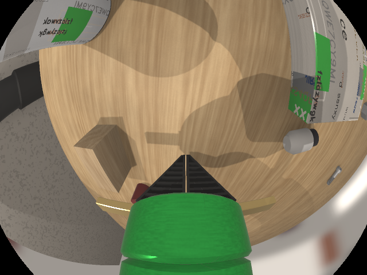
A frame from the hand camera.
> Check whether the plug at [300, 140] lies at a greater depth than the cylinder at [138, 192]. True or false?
false
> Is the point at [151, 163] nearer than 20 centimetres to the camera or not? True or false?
true
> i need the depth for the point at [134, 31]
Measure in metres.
~0.064 metres
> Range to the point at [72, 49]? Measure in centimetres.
~6.7 centimetres
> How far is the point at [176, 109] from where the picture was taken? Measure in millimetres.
~98 millimetres
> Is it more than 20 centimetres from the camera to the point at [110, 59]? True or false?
false
